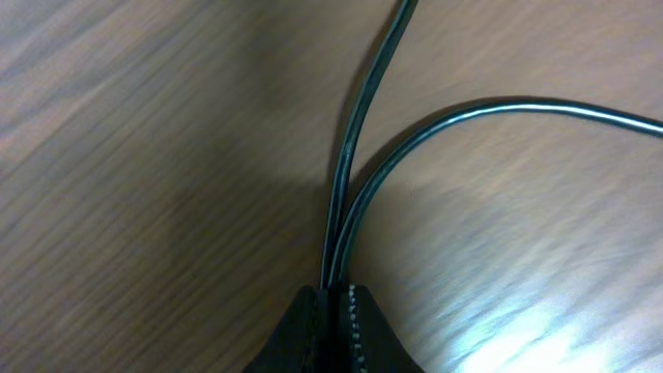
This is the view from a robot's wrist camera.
Q: I want to know how far point x=17, y=97 is from the camera. Roughly is fine. Reply in plain English.
A: That's 0.12m.
Q: How far into the scene is point x=592, y=113, counting from the camera? Roughly is fine. Reply in plain English.
A: Its depth is about 0.10m.
Q: depth of point x=202, y=31
Roughly is fine. Reply in plain English.
A: I'd say 0.12m.
Q: the depth at point x=440, y=351? Roughly is fine. Reply in plain English.
A: It's about 0.09m away.
Q: Find the depth of point x=427, y=202. Roughly is fine. Reply in plain English.
A: Roughly 0.10m from the viewpoint.
Q: please estimate depth for point x=154, y=108
Roughly is fine. Reply in plain English.
A: That's 0.11m.
